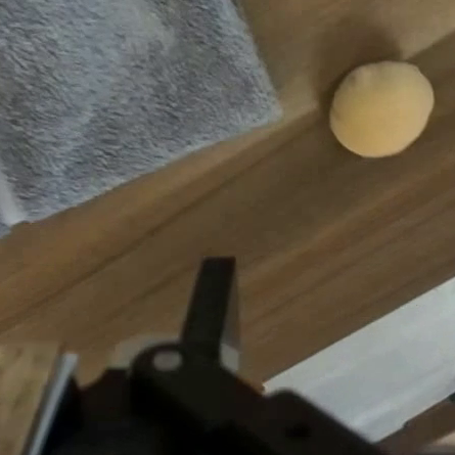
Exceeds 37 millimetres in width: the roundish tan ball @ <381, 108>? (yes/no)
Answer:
yes
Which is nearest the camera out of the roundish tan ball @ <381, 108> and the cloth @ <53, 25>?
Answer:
the cloth
